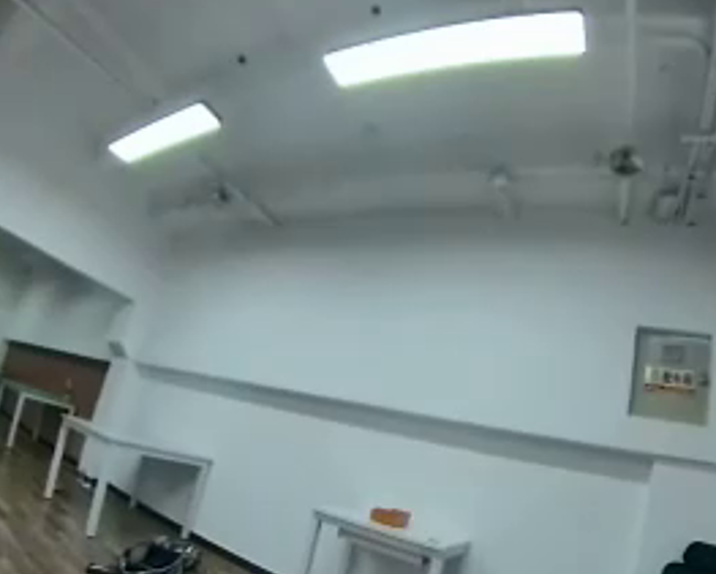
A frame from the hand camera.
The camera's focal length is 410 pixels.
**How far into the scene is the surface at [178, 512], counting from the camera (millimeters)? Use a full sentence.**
The z-distance from the camera to the surface at [178, 512] is 3103 mm.

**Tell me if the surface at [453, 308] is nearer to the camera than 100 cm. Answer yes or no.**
no

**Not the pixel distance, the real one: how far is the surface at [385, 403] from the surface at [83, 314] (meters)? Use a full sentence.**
A straight line from the surface at [385, 403] to the surface at [83, 314] would be 4.596 m long.

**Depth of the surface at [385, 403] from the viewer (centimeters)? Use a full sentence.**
The surface at [385, 403] has a depth from the camera of 269.5 cm.

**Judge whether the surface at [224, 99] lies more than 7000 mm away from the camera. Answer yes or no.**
no

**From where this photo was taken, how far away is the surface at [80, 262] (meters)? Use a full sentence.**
In camera coordinates, the surface at [80, 262] has a depth of 3.955 m.

